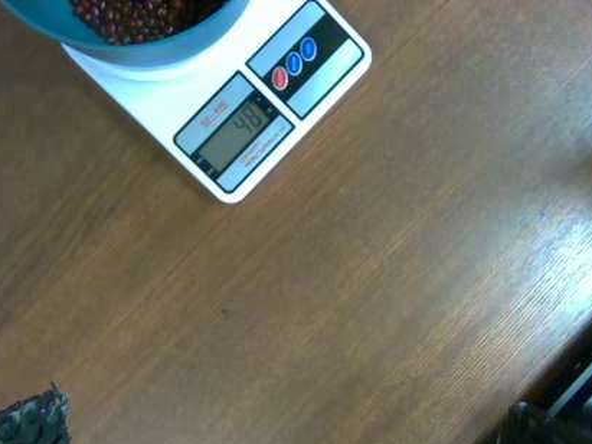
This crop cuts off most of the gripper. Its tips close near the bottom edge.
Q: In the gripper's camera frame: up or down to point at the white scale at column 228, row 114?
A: up
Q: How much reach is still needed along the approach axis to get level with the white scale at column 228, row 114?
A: 10.5in
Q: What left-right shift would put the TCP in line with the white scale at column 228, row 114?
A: left by 1.7in
